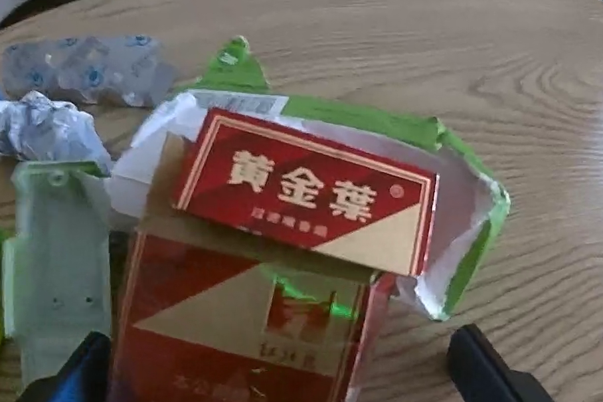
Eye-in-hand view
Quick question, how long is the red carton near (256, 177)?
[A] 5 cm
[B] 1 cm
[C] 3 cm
A
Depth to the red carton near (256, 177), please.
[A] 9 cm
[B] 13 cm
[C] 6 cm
A
